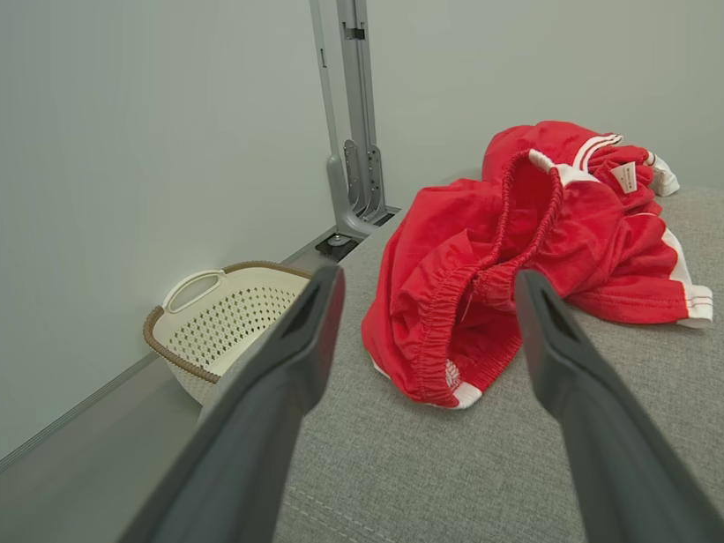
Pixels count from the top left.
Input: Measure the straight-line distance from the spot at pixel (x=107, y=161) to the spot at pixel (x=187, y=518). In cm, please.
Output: Best guess: 60.0 centimetres.
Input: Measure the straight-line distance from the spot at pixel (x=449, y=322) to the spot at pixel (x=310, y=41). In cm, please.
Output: Best guess: 71.8 centimetres.
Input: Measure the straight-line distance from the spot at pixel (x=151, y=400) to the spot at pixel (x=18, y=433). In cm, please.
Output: Best guess: 14.4 centimetres.
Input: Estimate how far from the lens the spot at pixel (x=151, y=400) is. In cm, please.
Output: Estimated at 59.7 centimetres.
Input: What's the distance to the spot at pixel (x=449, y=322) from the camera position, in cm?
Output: About 21.4 centimetres from the camera.
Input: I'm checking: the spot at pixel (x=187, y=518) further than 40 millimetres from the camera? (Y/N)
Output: Y
